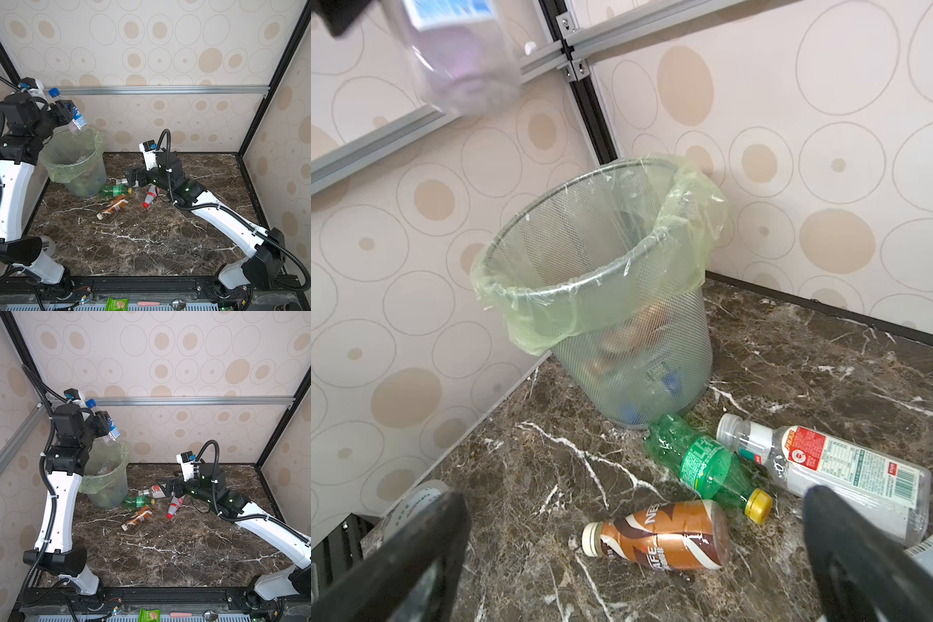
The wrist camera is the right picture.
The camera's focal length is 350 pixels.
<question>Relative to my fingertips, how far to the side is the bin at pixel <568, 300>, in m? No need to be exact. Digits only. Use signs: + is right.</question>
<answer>-0.06</answer>
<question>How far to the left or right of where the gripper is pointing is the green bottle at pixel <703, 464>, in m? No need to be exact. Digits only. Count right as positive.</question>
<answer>+0.08</answer>
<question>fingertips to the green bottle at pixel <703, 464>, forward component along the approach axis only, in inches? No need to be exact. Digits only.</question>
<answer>9</answer>
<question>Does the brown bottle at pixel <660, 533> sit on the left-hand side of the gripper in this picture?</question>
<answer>No.</answer>
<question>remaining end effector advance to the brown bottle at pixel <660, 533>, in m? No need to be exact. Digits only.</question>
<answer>0.16</answer>
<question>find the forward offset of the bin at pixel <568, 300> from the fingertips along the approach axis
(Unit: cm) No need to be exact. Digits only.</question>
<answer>23</answer>
